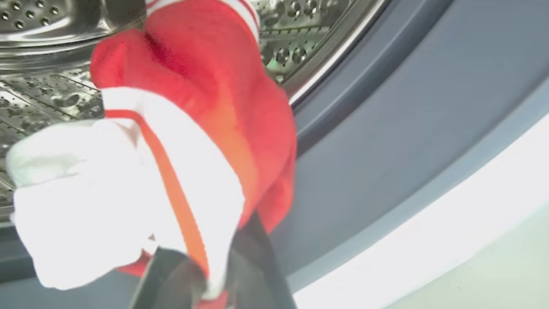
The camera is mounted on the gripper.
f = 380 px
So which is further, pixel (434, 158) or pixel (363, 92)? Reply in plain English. I'd go with pixel (363, 92).
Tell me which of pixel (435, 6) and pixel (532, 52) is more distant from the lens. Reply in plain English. Pixel (435, 6) is farther.
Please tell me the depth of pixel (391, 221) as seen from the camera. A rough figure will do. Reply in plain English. 0.18 m, roughly.
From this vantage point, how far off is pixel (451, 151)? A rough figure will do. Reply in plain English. Its depth is about 0.18 m.
